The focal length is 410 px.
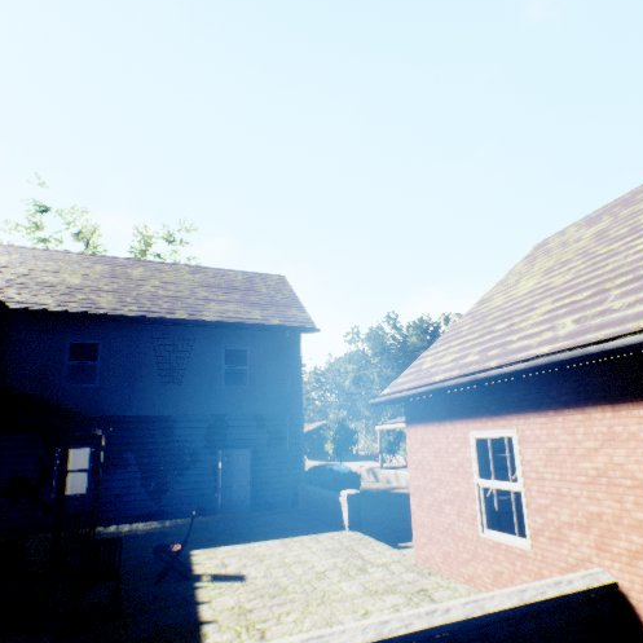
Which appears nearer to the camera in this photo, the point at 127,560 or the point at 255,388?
the point at 127,560

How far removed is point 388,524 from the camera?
44.1ft

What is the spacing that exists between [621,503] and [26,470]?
608 inches

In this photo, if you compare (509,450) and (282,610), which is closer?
(282,610)

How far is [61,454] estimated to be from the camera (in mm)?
9270

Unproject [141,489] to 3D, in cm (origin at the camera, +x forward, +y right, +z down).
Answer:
(1383, -596, 566)

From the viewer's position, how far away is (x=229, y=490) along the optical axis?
14475 millimetres

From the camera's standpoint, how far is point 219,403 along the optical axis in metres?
15.4

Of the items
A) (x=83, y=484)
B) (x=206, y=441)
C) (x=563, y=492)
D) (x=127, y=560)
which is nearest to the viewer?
(x=563, y=492)

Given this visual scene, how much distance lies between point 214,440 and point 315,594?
9495 millimetres

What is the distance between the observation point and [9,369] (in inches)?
541

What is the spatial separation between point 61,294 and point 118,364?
3484 mm

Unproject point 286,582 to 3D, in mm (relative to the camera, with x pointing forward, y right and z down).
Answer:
(6864, -595, 4531)

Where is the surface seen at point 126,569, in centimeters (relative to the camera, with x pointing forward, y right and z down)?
(825, -392, 503)

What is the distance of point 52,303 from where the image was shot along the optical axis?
14.9 metres

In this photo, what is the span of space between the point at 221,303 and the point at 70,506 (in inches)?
347

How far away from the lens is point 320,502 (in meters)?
12.9

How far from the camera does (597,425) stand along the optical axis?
4.43m

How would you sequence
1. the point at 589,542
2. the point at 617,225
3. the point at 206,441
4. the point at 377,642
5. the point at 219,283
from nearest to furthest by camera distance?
the point at 377,642 → the point at 589,542 → the point at 617,225 → the point at 206,441 → the point at 219,283

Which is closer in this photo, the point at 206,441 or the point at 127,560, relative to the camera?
the point at 127,560

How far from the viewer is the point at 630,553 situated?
12.9 feet

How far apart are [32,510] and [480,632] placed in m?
14.2

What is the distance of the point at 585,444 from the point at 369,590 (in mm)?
4062
